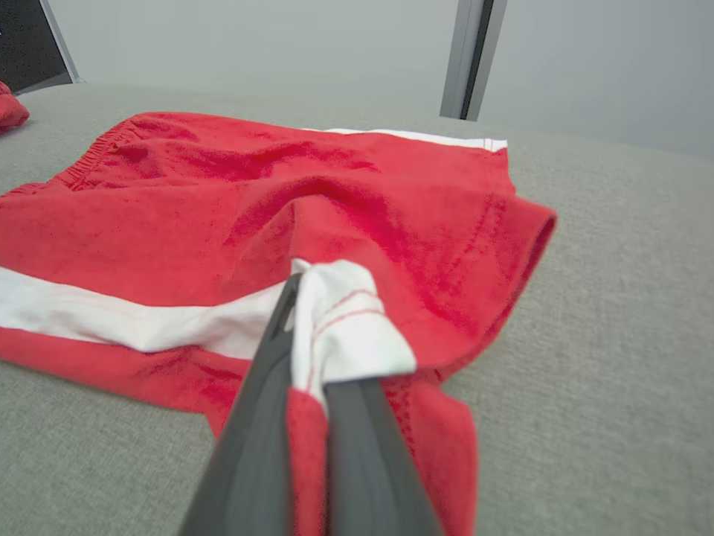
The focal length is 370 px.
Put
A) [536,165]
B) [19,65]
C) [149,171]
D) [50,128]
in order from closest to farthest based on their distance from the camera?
[149,171]
[536,165]
[50,128]
[19,65]

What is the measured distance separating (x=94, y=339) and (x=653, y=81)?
698 mm

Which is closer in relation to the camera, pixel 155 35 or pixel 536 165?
pixel 536 165

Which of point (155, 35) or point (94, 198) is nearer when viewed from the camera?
point (94, 198)

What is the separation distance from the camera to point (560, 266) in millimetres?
201

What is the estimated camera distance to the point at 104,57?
32.47 inches

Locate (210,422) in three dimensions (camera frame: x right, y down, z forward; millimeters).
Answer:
(-57, 60, 136)

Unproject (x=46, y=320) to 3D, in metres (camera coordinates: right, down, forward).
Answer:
(-0.145, 0.025, 0.153)

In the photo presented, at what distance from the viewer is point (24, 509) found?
110mm

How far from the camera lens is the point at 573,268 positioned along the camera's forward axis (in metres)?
0.200

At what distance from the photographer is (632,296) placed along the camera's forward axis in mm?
188

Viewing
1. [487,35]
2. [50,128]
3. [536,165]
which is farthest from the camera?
[487,35]

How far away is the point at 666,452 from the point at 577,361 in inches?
1.60

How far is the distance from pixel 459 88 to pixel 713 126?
34.9 centimetres

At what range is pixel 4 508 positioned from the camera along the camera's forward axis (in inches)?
4.34

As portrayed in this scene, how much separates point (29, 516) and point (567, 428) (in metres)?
0.194

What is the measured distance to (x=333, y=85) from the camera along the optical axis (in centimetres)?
67.8

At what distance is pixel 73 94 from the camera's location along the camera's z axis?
436mm

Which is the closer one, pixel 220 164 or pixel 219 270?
pixel 219 270

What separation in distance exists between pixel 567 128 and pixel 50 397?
2.287ft

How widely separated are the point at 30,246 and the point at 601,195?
13.63 inches

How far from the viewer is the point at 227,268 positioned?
17.4 centimetres

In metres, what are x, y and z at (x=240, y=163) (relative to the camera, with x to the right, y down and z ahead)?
(-0.076, -0.068, 0.230)
